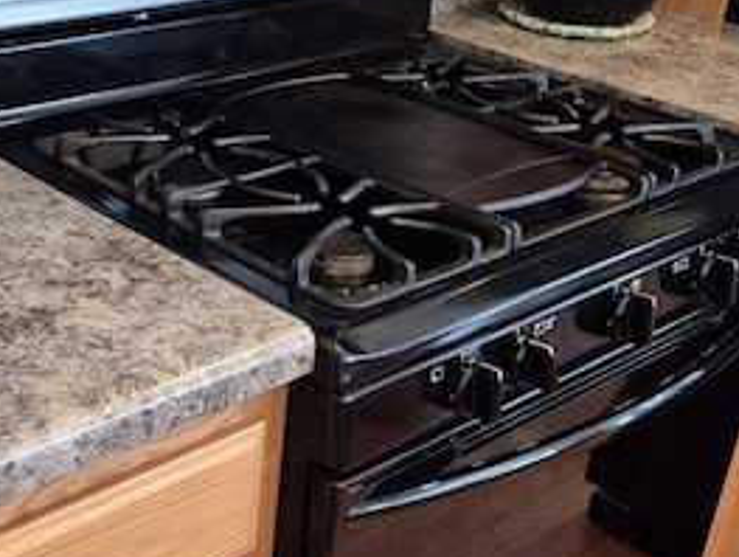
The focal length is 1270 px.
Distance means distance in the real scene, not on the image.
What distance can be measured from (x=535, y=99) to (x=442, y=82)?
0.38 ft

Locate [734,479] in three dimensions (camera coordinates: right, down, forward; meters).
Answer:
(0.47, 0.27, 1.73)

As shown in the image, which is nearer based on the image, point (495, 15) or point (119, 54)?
point (119, 54)

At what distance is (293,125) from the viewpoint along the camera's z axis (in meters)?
1.36

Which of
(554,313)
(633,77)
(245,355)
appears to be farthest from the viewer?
(633,77)

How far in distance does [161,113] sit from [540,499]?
0.56 meters

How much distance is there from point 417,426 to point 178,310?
0.73 feet

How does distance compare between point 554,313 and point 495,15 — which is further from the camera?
point 495,15

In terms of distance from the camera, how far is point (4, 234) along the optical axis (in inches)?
41.0

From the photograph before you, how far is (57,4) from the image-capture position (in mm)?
1267

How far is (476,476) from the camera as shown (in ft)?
3.67

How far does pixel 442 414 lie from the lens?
3.42ft

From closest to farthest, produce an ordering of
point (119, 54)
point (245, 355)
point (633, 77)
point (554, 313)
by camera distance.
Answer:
1. point (245, 355)
2. point (554, 313)
3. point (119, 54)
4. point (633, 77)

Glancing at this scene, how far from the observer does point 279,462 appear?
1.00 metres

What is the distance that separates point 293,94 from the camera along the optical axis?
148 centimetres

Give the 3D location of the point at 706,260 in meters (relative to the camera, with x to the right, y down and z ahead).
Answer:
(0.33, -0.02, 1.31)

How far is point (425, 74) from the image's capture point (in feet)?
5.17

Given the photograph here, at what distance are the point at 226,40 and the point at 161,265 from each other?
0.52m

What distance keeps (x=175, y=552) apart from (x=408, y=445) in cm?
22

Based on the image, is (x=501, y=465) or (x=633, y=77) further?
(x=633, y=77)

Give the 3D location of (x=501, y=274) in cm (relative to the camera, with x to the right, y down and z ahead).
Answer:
(11, 0, 107)

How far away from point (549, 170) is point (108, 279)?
20.2 inches

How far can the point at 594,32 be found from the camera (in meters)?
1.75
